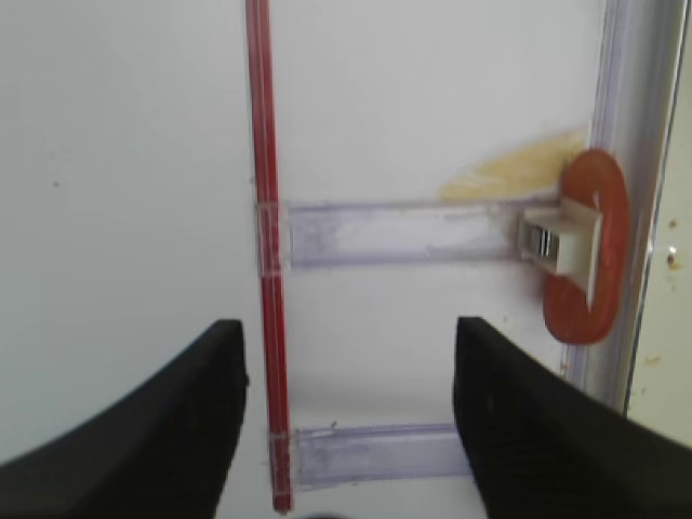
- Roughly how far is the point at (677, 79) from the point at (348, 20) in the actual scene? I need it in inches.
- 6.3 in
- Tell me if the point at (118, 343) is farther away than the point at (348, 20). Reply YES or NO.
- YES
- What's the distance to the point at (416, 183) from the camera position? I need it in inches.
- 10.4 in
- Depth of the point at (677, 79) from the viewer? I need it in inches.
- 10.2 in
